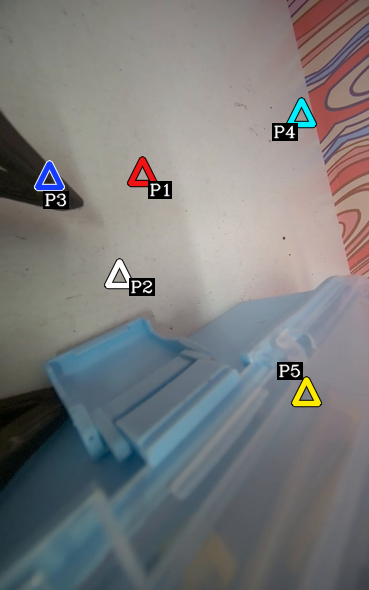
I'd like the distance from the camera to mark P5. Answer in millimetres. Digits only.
66

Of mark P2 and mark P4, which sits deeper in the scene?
mark P4

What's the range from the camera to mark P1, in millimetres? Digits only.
139

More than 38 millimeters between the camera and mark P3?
yes

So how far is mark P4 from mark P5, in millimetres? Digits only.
423

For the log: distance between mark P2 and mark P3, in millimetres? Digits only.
56

